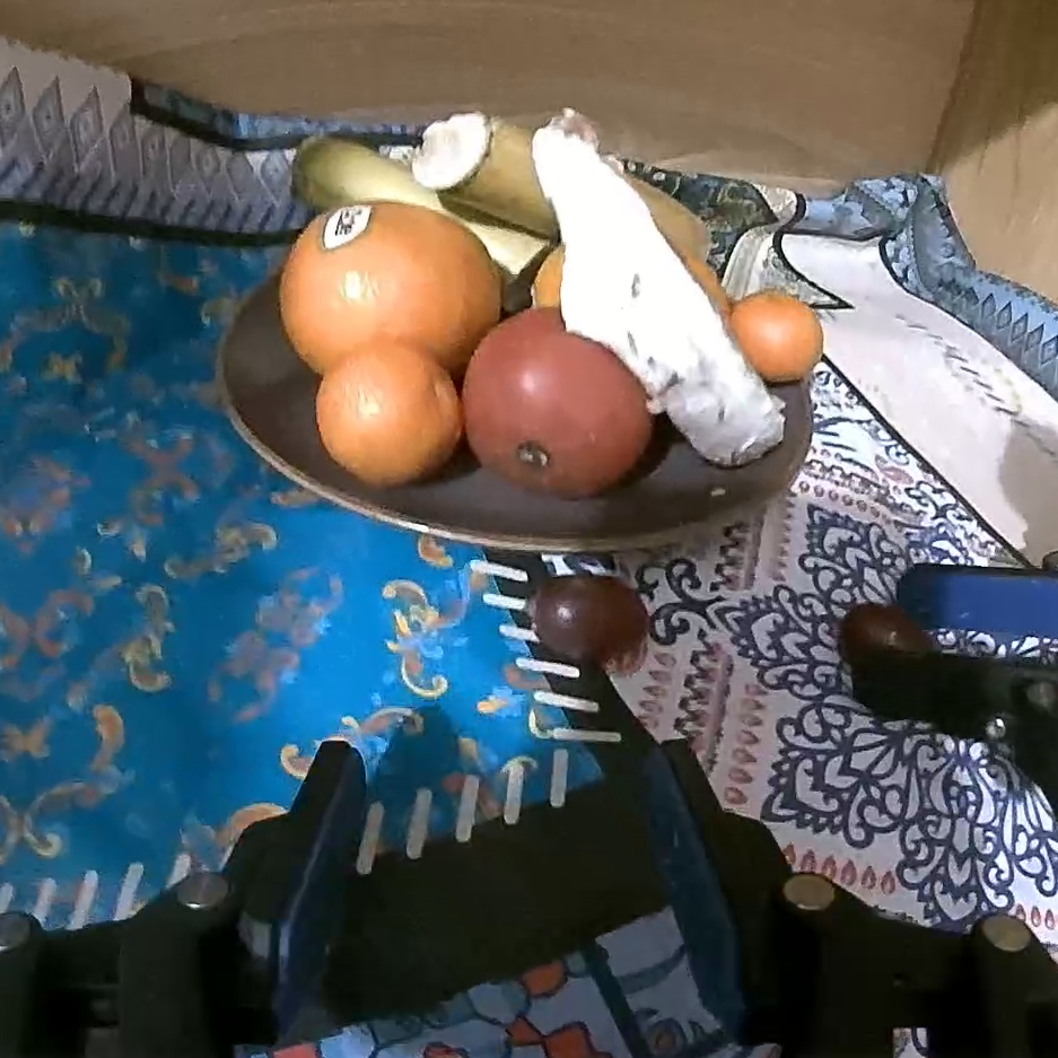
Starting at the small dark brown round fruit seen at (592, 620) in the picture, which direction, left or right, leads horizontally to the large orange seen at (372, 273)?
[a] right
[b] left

[b] left

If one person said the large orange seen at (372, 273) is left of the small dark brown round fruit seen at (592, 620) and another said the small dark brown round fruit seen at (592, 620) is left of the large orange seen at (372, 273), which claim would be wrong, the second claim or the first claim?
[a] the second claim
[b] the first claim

[a] the second claim

